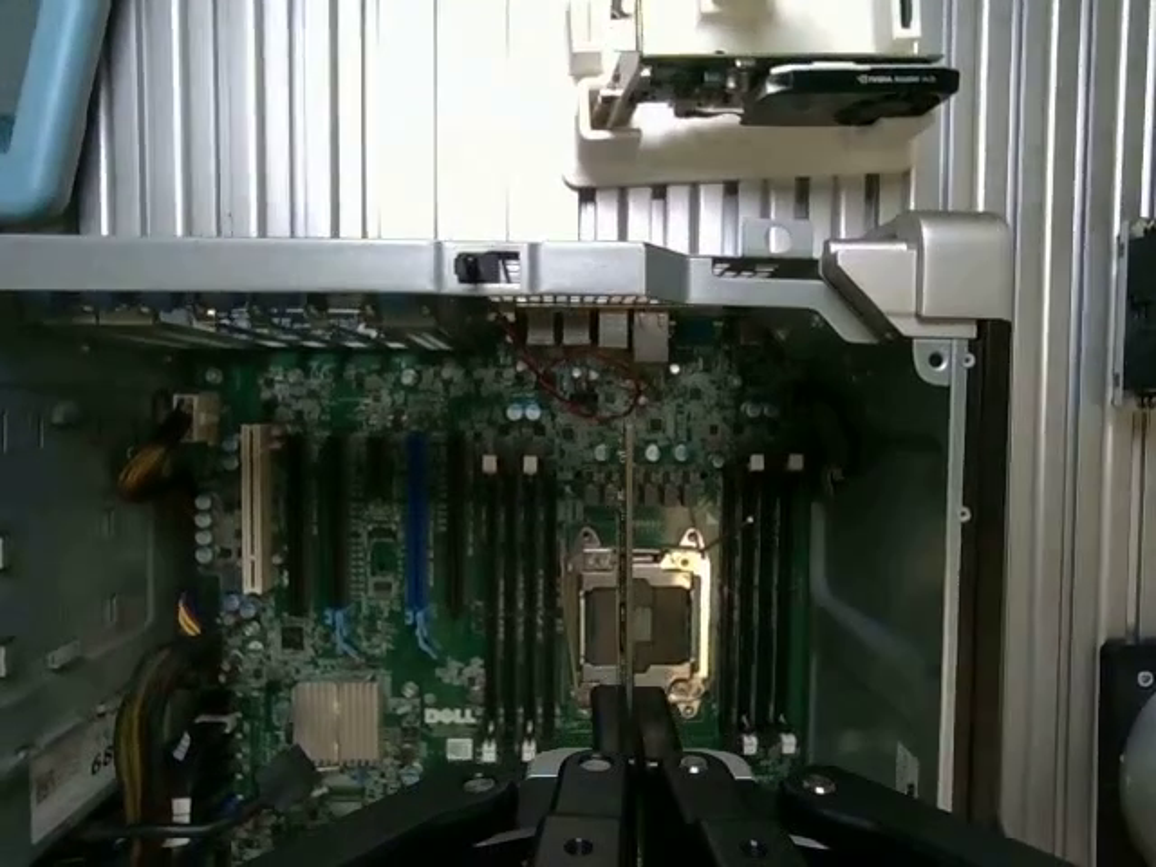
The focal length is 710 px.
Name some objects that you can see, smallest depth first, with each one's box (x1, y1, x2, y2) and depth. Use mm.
black plastic part: [247, 766, 517, 867]; 90 mm
black plastic part: [780, 766, 1071, 867]; 91 mm
black plastic part: [453, 251, 518, 285]; 222 mm
black plastic part: [255, 746, 320, 813]; 319 mm
black plastic part: [282, 434, 312, 616]; 368 mm
black plastic part: [316, 435, 350, 609]; 371 mm
black plastic part: [363, 434, 396, 502]; 372 mm
black plastic part: [444, 432, 471, 620]; 373 mm
green motherboard: [197, 318, 813, 862]; 374 mm
white plastic holder: [564, 0, 934, 188]; 375 mm
black plastic part: [540, 471, 560, 742]; 377 mm
black plastic part: [482, 475, 506, 726]; 377 mm
black plastic part: [500, 466, 522, 755]; 378 mm
black plastic part: [1118, 222, 1156, 405]; 382 mm
black plastic part: [1096, 639, 1156, 867]; 403 mm

